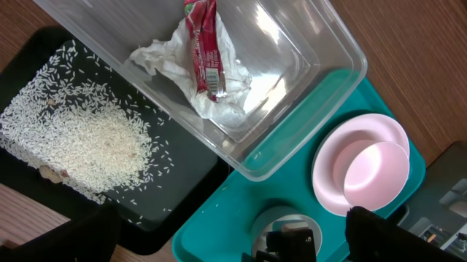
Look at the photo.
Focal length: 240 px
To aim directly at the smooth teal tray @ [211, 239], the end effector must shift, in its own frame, down.
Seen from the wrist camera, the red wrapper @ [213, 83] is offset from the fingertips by 2.5 cm to the left.
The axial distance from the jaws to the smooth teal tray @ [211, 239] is 20.4 cm.
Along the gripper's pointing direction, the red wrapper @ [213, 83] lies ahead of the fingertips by 20.7 cm.
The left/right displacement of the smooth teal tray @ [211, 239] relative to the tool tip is 3.8 cm to the left.
